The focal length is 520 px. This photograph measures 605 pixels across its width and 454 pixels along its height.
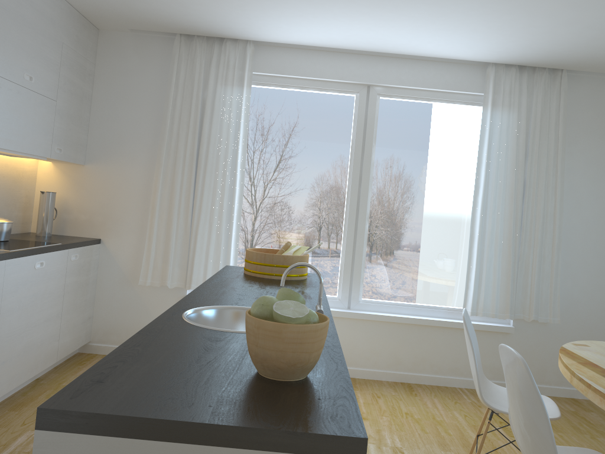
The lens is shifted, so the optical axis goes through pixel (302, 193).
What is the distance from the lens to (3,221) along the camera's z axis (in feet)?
11.4

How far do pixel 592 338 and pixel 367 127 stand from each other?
2573mm

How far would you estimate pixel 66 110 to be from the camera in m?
3.97

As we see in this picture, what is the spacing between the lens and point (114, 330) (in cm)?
435

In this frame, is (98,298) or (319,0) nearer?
(319,0)

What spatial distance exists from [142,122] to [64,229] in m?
1.10

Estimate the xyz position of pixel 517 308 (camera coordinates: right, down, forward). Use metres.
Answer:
(1.76, 0.93, 4.28)

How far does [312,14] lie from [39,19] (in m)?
1.82

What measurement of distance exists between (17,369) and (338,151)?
9.27 feet

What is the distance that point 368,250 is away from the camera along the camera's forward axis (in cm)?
447

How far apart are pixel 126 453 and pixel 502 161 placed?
3.97 meters

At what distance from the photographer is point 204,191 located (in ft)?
14.0

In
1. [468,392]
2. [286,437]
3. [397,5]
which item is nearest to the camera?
[286,437]

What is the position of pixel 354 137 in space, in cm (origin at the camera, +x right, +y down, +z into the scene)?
(45, -48, 448)

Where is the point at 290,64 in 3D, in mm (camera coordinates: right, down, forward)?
(-97, -1091, 4417)

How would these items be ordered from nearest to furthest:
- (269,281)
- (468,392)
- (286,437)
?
(286,437), (269,281), (468,392)

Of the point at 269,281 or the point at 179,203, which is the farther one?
the point at 179,203

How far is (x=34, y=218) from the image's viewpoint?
437 centimetres

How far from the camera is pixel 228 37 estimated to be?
4.31 m

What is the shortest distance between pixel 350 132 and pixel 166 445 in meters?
3.75

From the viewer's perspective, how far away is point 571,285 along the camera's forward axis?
4371 millimetres

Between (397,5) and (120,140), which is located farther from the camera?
(120,140)

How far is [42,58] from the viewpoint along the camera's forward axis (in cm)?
355
